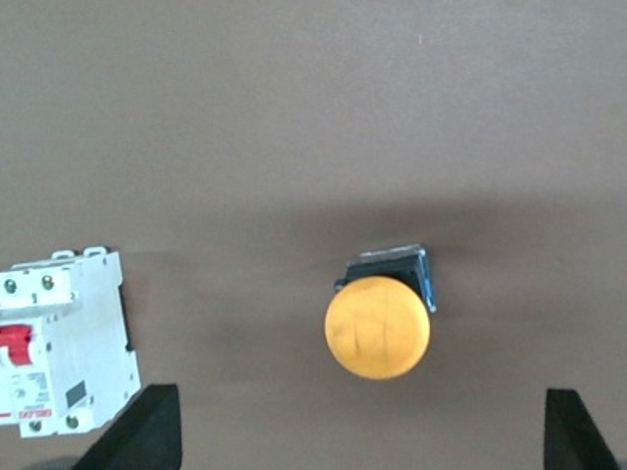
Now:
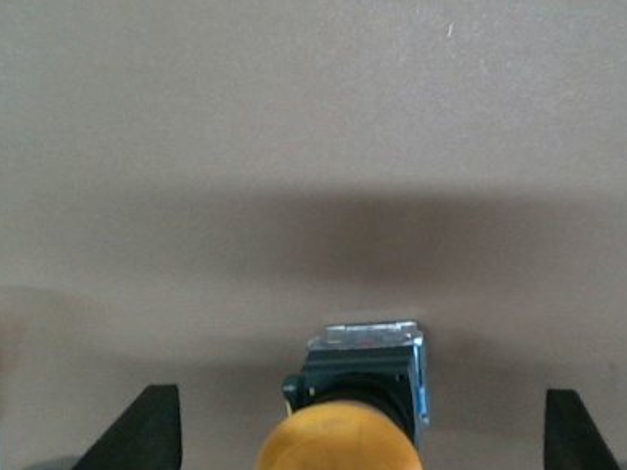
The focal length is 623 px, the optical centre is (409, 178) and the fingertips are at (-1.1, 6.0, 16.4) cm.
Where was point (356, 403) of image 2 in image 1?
[382, 277]
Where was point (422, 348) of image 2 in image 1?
[425, 257]
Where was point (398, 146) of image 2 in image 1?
[394, 123]
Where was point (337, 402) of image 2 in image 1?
[371, 277]
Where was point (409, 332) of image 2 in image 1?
[416, 249]
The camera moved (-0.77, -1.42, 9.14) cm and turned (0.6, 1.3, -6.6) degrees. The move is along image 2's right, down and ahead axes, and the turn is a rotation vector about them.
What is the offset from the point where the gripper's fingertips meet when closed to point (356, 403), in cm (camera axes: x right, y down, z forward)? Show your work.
In image 1: (382, 277)
Lens distortion: small
Without the rotation = (382, 277) rotated by (-0.6, -1.3, 6.6) degrees = (356, 279)
Shift in y = 279 − 403 = -124 px
Pixels from centre = 279 − 178 = 101 px
Depth = (focal length × move down − pixels from centre × move ahead) / shift = (623 × (-1.42) − 101 × 9.14) / (-124) = (-884.66 − 923.14) / (-124) = -1807.8 / (-124) = 14.6 cm
Right of the camera = (x − centre x) × depth / focal length = (356 − 409) × 14.6 / 623 = -1.2 cm
Down from the camera = (y − centre y) × depth / focal length = (403 − 178) × 14.6 / 623 = 5.3 cm
Offset = (right, down, depth) − fingertips = (-1.2, 5.3, 14.6) − (-1.1, 6.0, 16.4) = (-0.1, -0.7, -1.8) cm
Between the fingers? yes
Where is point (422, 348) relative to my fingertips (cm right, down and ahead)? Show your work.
In image 1: (425, 257)
Lens distortion: small
Without the rotation = (425, 257) rotated by (-0.6, -1.3, 6.6) degrees = (401, 264)
Shift in y = 264 − 348 = -84 px
Pixels from centre = 264 − 178 = 86 px
Depth = (focal length × move down − pixels from centre × move ahead) / shift = (623 × (-1.42) − 86 × 9.14) / (-84) = (-884.66 − 786.04) / (-84) = -1670.7 / (-84) = 19.9 cm
Right of the camera = (x − centre x) × depth / focal length = (422 − 409) × 19.9 / 623 = 0.4 cm
Down from the camera = (y − centre y) × depth / focal length = (348 − 178) × 19.9 / 623 = 5.4 cm
Offset = (right, down, depth) − fingertips = (0.4, 5.4, 19.9) − (-1.1, 6.0, 16.4) = (1.5, -0.6, 3.5) cm
Between the fingers? no
